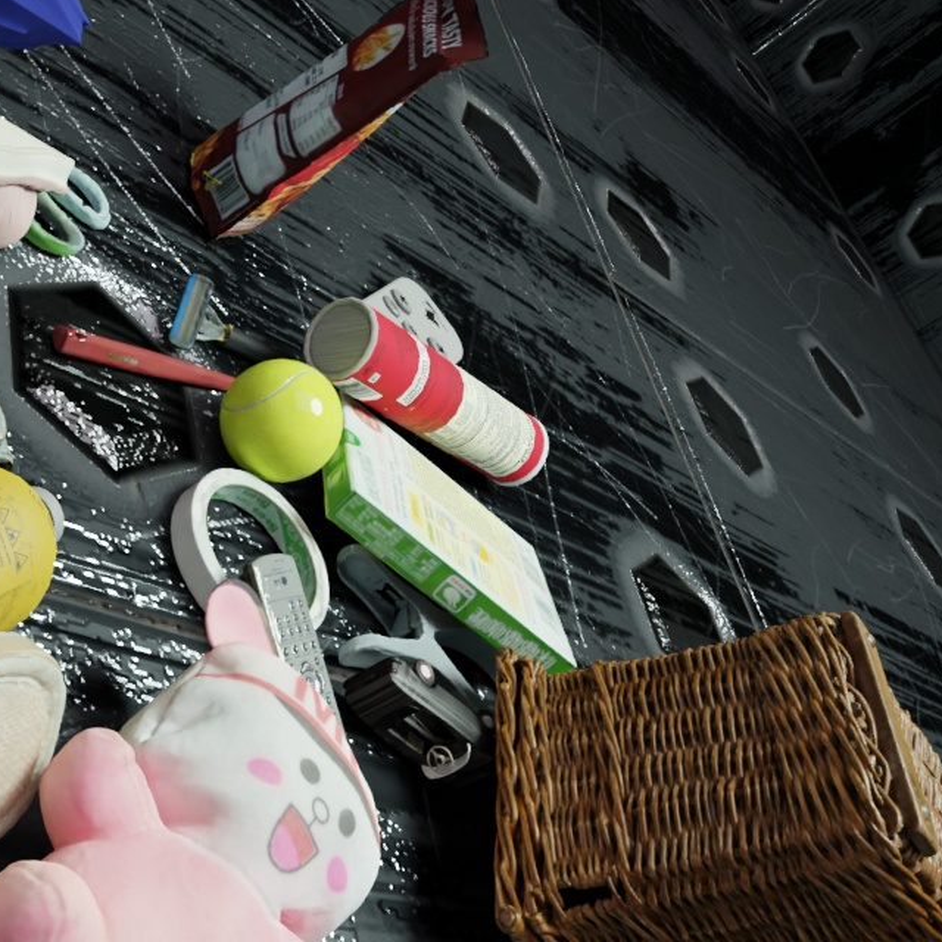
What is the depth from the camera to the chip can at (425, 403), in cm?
84.2
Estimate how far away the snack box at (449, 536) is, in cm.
77.4
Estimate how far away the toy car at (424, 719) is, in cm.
67.9
